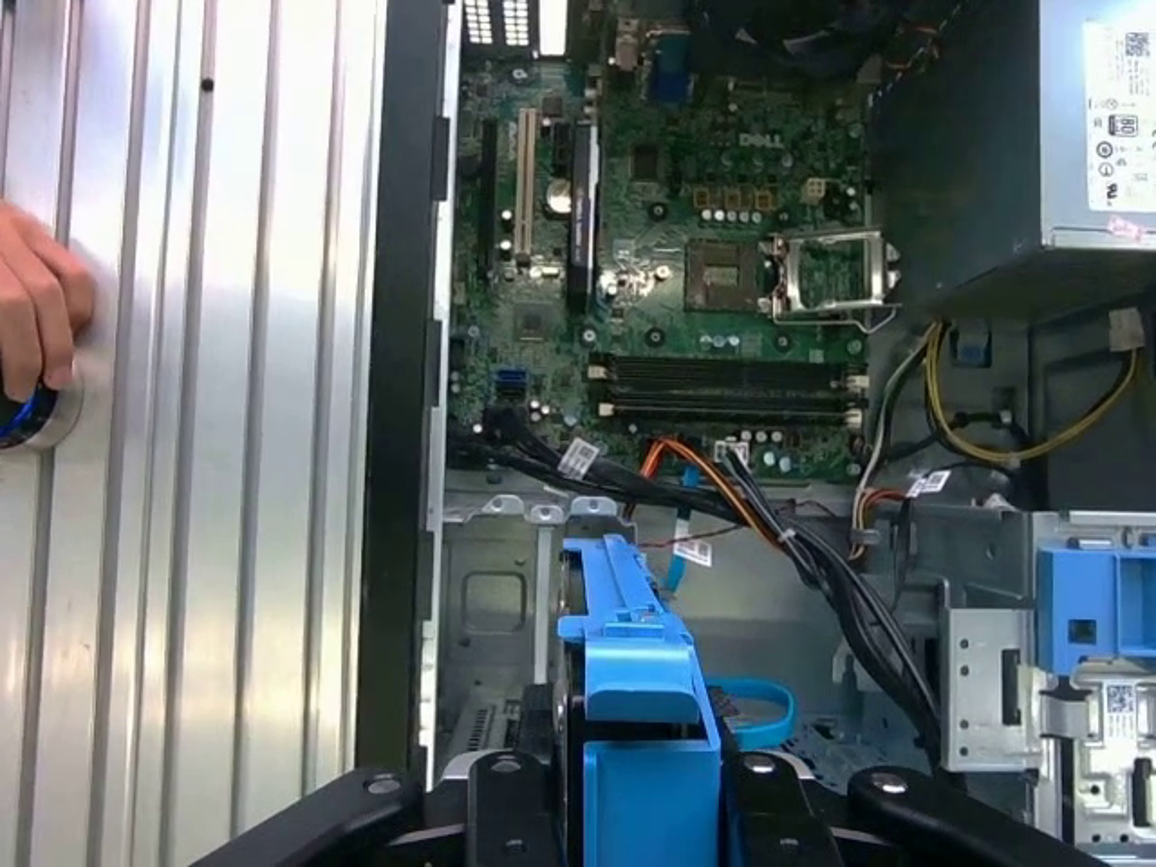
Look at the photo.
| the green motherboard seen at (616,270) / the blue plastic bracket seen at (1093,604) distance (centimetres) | 28 |
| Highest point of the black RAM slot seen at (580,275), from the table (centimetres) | 9 |
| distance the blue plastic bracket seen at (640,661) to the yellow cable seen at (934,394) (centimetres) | 34 |
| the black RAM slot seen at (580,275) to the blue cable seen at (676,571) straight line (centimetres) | 16 |
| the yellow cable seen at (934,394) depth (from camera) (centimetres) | 40 |
